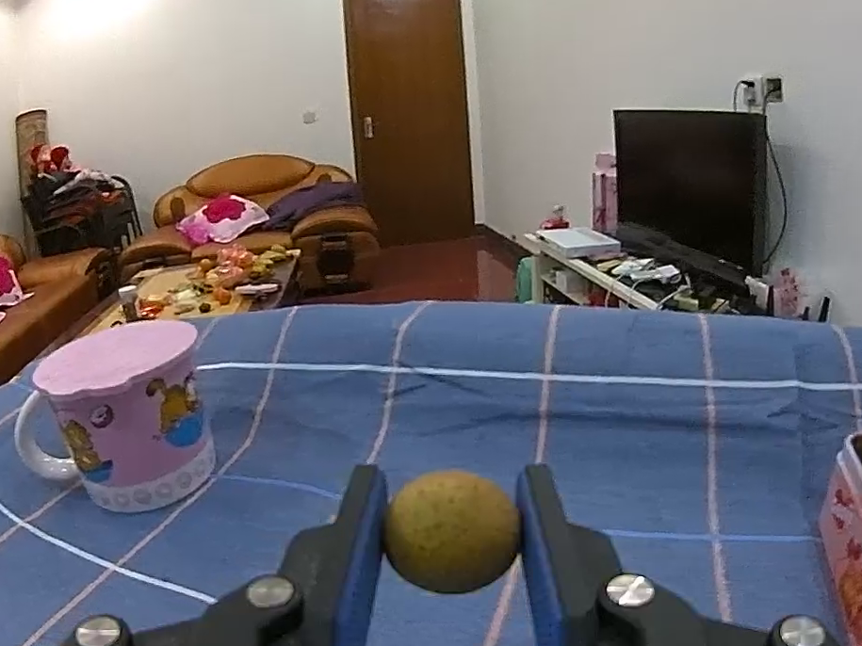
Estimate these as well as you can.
If the pink lidded mug were picked up and set down at the small yellow-green round fruit at <451, 532>, it would have traveled across the image to the right.
The depth of the small yellow-green round fruit at <451, 532> relative to the pink lidded mug, from the camera's perspective: closer.
